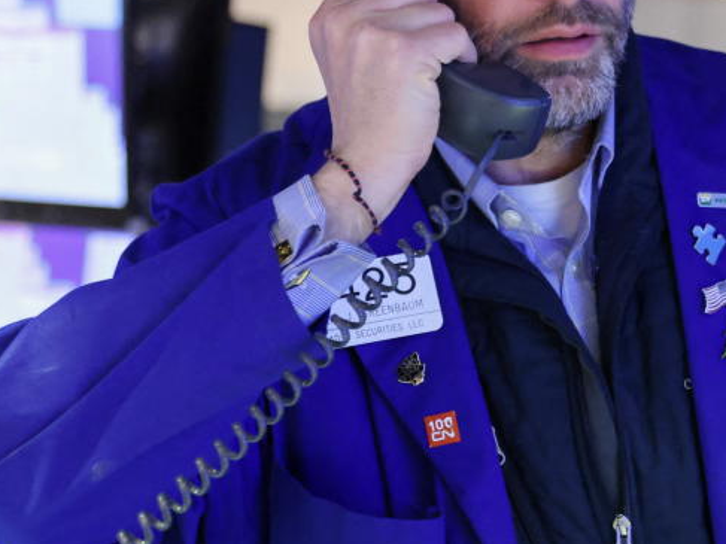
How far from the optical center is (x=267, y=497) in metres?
1.52

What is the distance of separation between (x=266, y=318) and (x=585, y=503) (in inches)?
11.8

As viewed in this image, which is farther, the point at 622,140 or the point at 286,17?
the point at 286,17

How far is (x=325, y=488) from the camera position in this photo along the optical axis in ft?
4.88

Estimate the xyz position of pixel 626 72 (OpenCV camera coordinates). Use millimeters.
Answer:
(230, -175, 1606)

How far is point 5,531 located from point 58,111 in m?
1.85

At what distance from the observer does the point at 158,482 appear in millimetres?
1373

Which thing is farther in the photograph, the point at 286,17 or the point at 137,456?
the point at 286,17

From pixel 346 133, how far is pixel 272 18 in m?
5.97

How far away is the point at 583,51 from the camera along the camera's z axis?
1.51m

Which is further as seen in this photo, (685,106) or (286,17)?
(286,17)

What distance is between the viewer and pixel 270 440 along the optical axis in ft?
4.94

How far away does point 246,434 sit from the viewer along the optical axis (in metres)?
1.42

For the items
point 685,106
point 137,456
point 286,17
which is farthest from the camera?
point 286,17

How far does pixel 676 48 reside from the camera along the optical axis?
5.54 feet

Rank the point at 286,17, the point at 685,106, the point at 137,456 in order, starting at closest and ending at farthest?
the point at 137,456 < the point at 685,106 < the point at 286,17

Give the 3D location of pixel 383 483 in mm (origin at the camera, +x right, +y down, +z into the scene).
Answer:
(17, 169, 1479)

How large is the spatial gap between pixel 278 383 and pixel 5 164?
187 centimetres

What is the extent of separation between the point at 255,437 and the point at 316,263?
14 centimetres

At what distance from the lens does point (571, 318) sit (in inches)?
59.6

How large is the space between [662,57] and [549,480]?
17.1 inches

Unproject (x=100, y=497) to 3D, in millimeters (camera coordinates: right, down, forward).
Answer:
(-190, 164, 1364)

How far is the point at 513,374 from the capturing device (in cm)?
148
